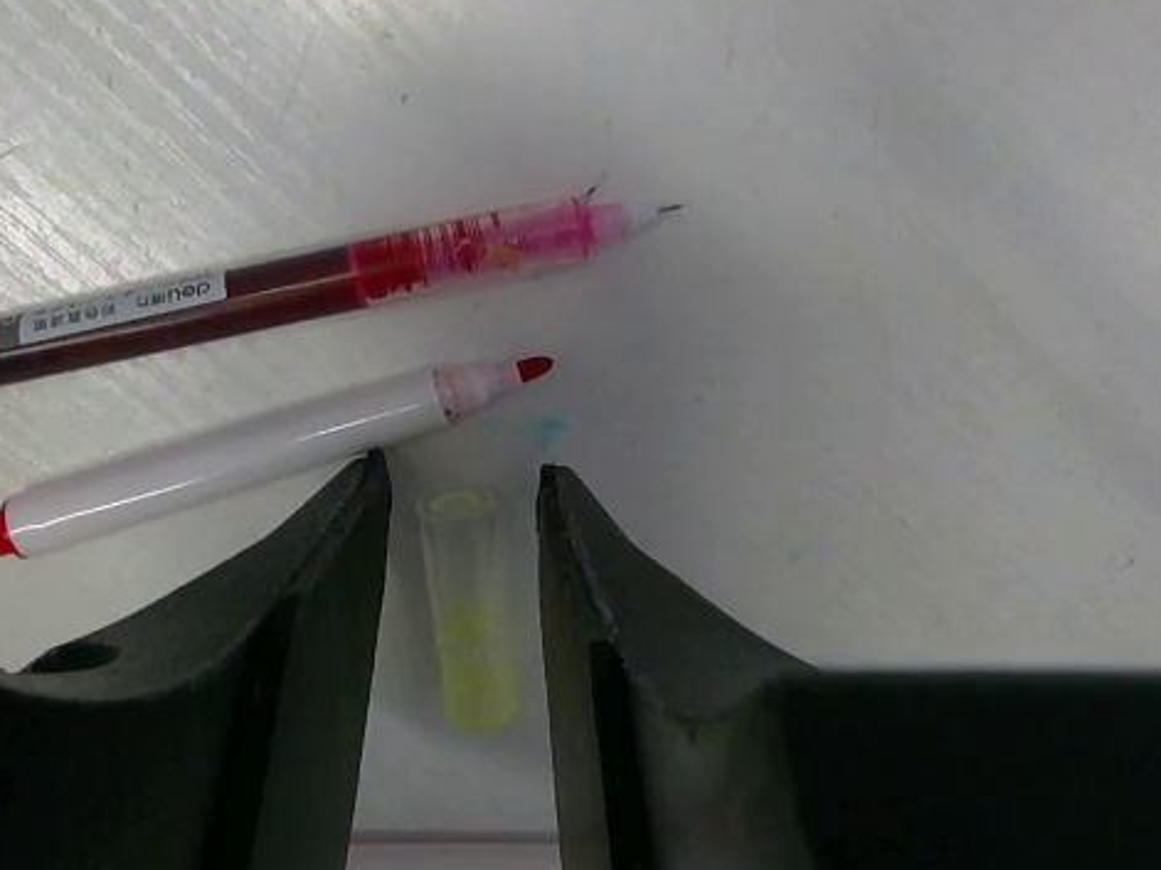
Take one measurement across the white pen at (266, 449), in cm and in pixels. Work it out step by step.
Physical size: about 1.0 cm
Endpoints: (256, 417), (275, 478)
Size in the image = sqrt((275 - 256)^2 + (478 - 417)^2) = 64 px
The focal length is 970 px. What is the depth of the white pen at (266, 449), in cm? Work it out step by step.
Depth = focal length * physical size / size in the image = 970 * 1.0 / 64 = 15.2 cm
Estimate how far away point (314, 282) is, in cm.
13.9
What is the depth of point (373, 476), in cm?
13.5
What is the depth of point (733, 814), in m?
0.040
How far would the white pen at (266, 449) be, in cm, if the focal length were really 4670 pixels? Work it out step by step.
Depth = focal length * physical size / size in the image = 4670 * 1.0 / 64 = 73.0 cm
